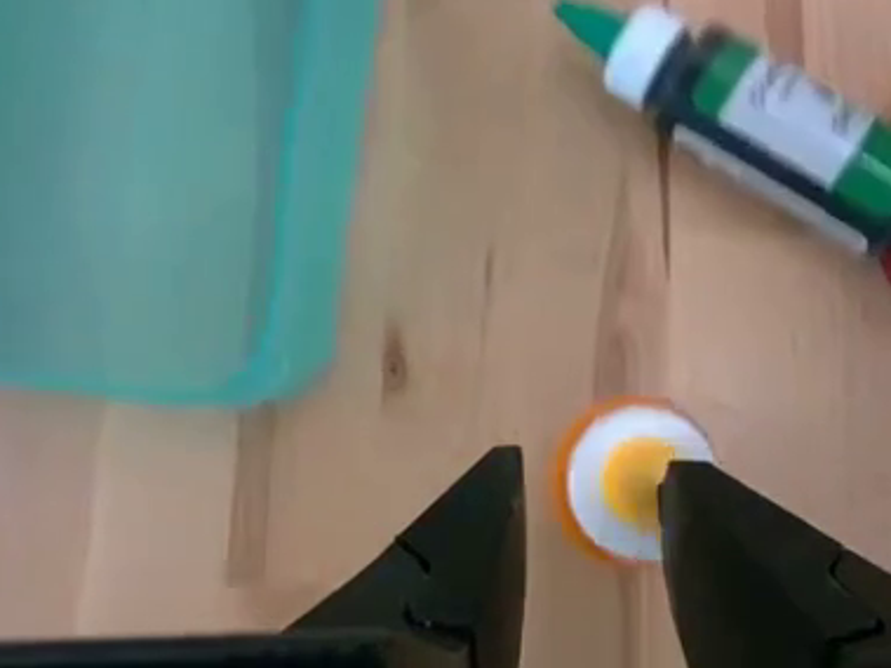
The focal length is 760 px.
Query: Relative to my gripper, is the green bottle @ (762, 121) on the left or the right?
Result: Right
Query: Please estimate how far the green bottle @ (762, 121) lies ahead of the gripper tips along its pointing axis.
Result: 12.0 cm
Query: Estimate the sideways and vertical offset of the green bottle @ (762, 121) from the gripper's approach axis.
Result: Right: 5.3 cm and up: 4.3 cm
